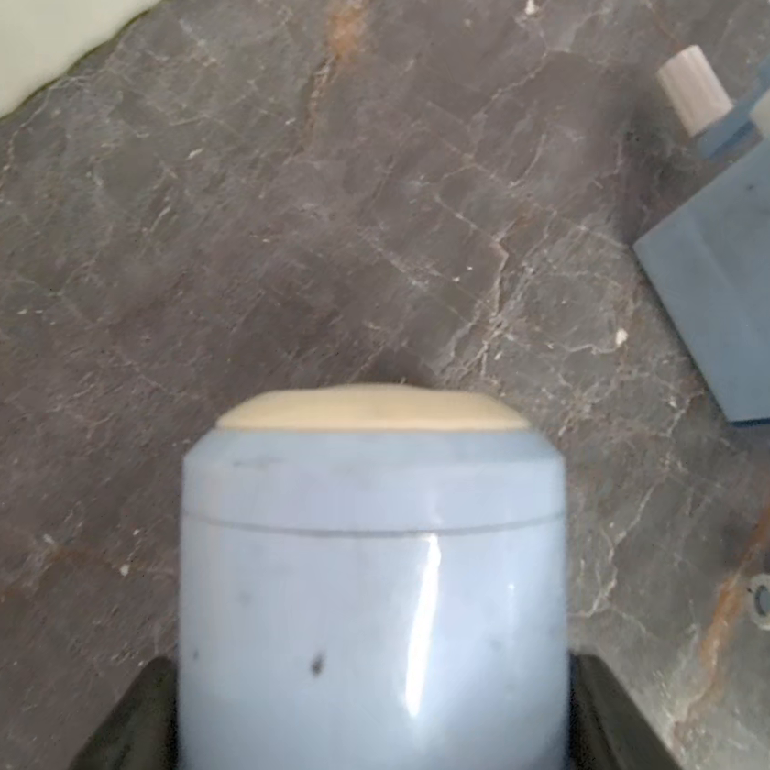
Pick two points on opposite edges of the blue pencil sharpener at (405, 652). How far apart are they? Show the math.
Physical size ≈ 5.0 cm
Opposite edges: (178, 652), (567, 652)
Apparent size = 567 - 178 = 389 px
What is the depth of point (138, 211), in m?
0.165
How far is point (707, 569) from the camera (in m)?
0.158
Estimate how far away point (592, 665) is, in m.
0.083
